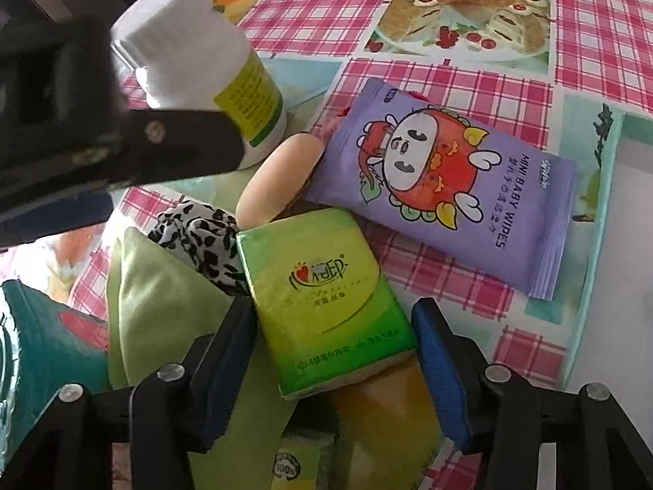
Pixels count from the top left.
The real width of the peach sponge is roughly 1.8 cm.
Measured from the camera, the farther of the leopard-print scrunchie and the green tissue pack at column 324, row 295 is the leopard-print scrunchie.
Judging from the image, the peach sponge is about 4.7 cm long.
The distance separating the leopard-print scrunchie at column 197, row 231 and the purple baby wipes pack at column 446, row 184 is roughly 10.2 cm.
